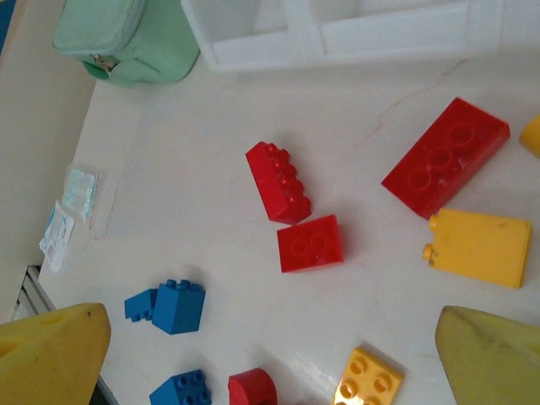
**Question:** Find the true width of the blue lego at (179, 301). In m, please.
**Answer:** 0.043 metres.

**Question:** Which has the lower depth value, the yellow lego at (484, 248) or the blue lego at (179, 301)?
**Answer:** The yellow lego.

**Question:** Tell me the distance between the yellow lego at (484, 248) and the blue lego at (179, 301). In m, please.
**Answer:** 0.238 metres.

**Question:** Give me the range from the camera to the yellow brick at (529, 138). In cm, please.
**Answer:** 17.1 centimetres.

